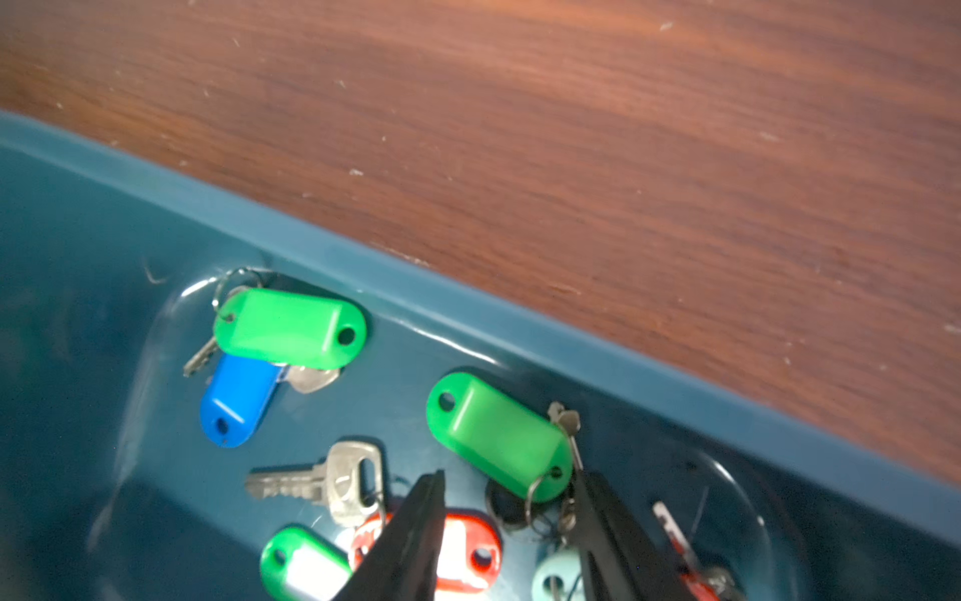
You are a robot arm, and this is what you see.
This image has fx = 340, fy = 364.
For a grab at the centre of this view, which way would the grab be too far relative to the green tag at pixel x=305, y=570, right or left?
Answer: Right
Compared with the spot now at the image centre, does the green tag at pixel x=305, y=570 slip out of the picture earlier or later when the camera turns left?
Answer: Later
